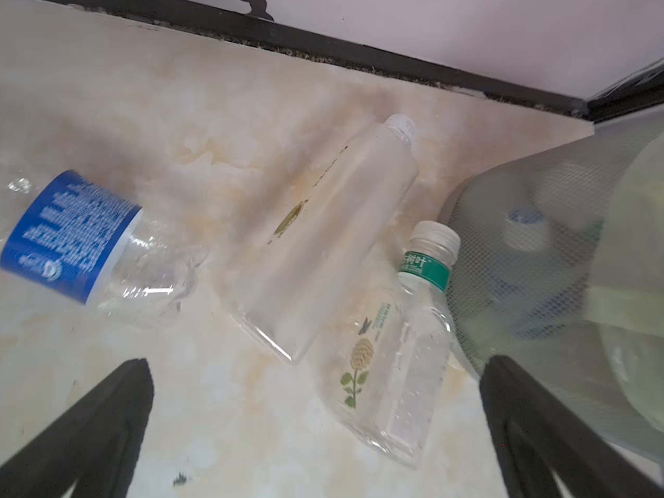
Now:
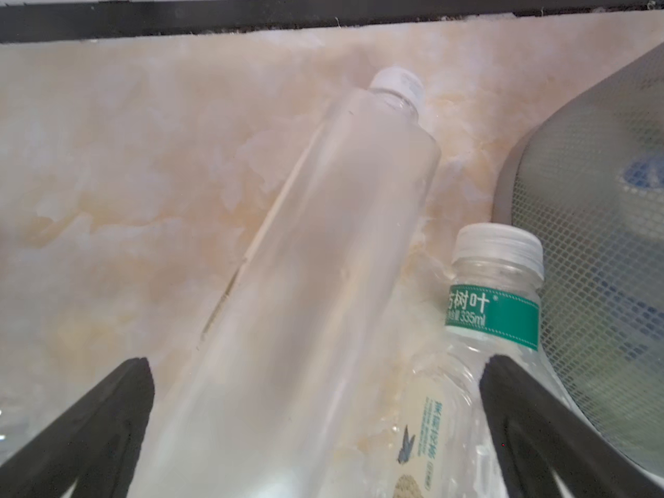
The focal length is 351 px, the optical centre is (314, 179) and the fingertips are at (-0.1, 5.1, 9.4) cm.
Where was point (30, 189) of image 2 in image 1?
[181, 128]
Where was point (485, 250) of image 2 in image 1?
[430, 236]
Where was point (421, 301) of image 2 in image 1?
[385, 259]
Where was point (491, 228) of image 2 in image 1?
[436, 224]
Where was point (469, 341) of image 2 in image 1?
[410, 281]
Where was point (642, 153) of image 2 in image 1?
[520, 204]
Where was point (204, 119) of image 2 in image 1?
[284, 113]
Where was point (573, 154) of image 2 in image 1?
[490, 196]
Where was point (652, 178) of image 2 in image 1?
[519, 217]
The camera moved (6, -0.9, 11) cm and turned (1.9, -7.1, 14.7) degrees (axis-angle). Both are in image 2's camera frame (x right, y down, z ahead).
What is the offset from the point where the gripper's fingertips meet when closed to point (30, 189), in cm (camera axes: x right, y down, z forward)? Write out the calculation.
Match in image 1: (181, 128)
Lens distortion: small
Corrected for the turn = (181, 128) rotated by (-1.9, 7.1, -14.7) degrees = (222, 170)
Parallax in x = 222 - 30 = 192 px
Pixels from centre = 222 - 314 = -92 px
Depth = (focal length * move right - pixels from centre * move ahead) / parallax = (351 * 6 - (-92) * 11) / 192 = (2106 - (-1012)) / 192 = 3118 / 192 = 16.2 cm
Right of the camera = (x - centre x) * depth / focal length = (30 - 314) * 16.2 / 351 = -13.1 cm
Down from the camera = (y - centre y) * depth / focal length = (189 - 179) * 16.2 / 351 = 0.5 cm
From the fingertips = (right, down, depth) - fingertips = (-13.1, 0.5, 16.2) - (-0.1, 5.1, 9.4) = (-13.0, -4.6, 6.8) cm
If I closed now, would that point be between the fingertips? no
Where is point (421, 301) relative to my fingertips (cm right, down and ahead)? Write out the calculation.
Match in image 1: (385, 259)
Lens distortion: small
Corrected for the turn = (385, 259) rotated by (-1.9, 7.1, -14.7) degrees = (453, 247)
Parallax in y = 247 - 301 = -54 px
Pixels from centre = 247 - 179 = 68 px
Depth = (focal length * move down - pixels from centre * move ahead) / parallax = (351 * (-0.9) - 68 * 11) / (-54) = (-315.9 - 748) / (-54) = -1063.9 / (-54) = 19.7 cm
Right of the camera: about 6.0 cm
Down from the camera: about 6.3 cm
From the fingertips = (right, down, depth) - fingertips = (6.0, 6.3, 19.7) - (-0.1, 5.1, 9.4) = (6.1, 1.2, 10.3) cm
If I closed now, would that point be between the fingertips? no
